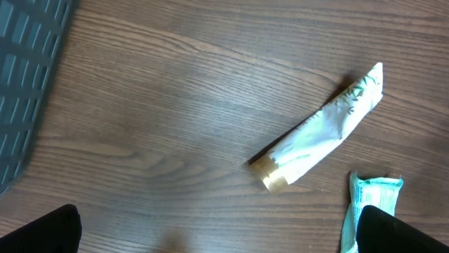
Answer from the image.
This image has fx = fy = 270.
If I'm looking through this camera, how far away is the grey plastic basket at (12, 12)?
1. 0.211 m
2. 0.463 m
1.
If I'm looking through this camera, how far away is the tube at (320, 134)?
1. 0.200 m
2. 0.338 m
2.
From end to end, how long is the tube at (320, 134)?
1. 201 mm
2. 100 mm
1.
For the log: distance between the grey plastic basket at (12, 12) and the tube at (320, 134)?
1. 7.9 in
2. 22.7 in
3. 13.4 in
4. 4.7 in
3.
